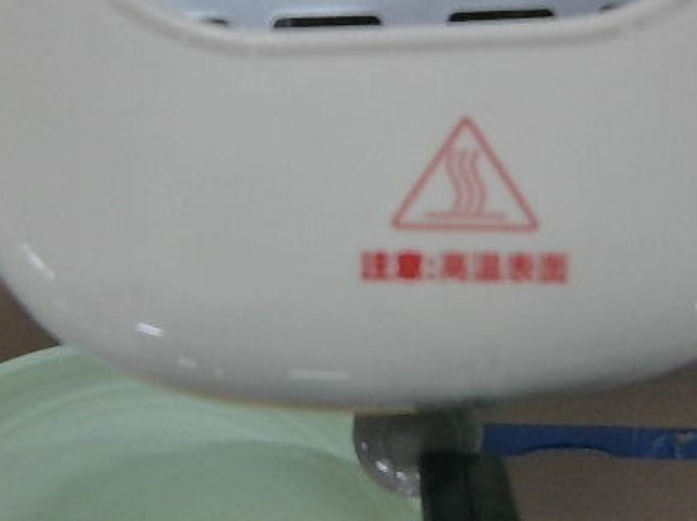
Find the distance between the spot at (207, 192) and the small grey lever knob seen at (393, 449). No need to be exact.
8 centimetres
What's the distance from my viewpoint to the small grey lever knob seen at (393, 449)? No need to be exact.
16 centimetres
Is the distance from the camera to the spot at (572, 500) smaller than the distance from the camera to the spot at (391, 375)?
No
